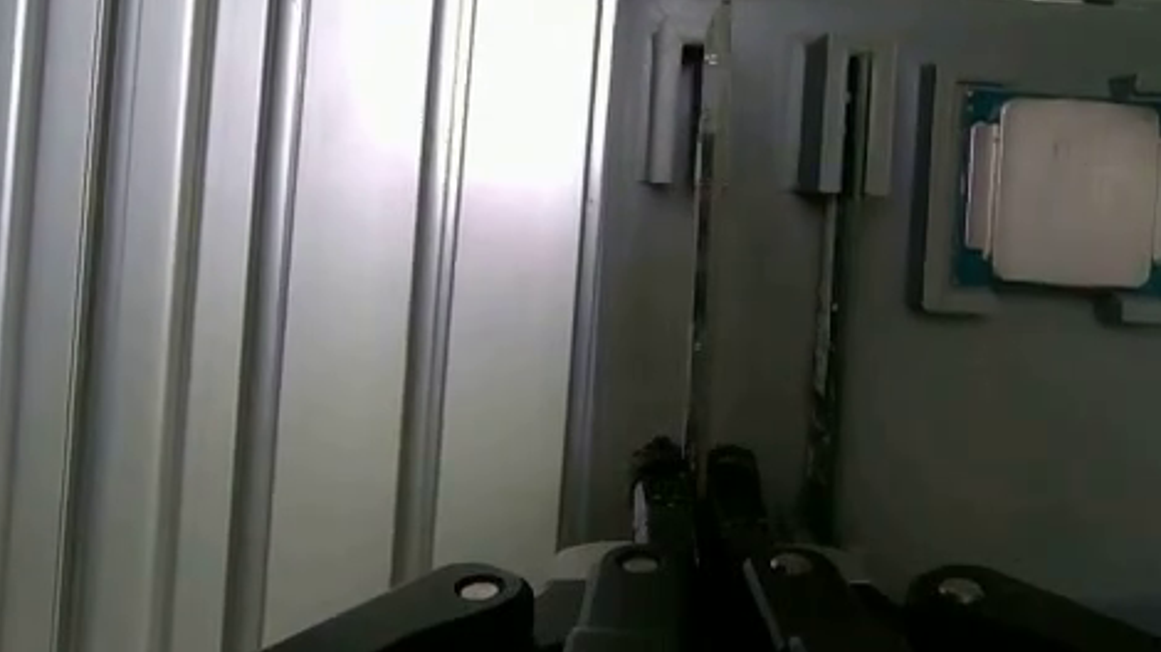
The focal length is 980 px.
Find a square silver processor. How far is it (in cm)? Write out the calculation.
Pixel: (1070, 206)
Endpoints: (1066, 285), (1077, 100)
Apparent size = sqrt((1077 - 1066)**2 + (285 - 100)**2) = 185 px
Actual size ~ 4.2 cm
Distance from the camera = focal length * actual size / apparent size = 980 * 4.2 / 185 = 22.2 cm
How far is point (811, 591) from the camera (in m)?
0.101
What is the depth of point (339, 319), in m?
0.233
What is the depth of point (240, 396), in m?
0.233
